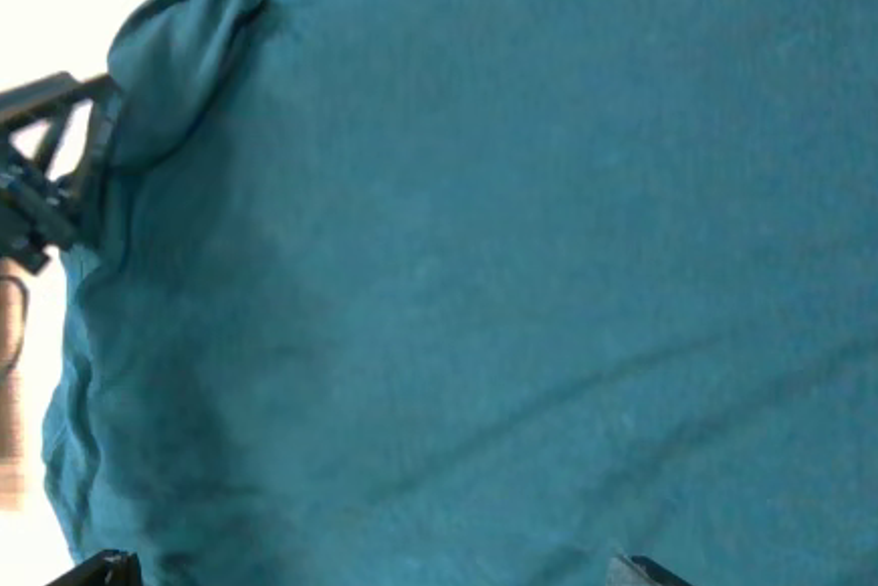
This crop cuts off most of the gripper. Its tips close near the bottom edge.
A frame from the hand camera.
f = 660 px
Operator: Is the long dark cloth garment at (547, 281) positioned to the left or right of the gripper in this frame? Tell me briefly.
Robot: Right.
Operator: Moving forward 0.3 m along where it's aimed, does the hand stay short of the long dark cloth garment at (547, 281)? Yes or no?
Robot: no
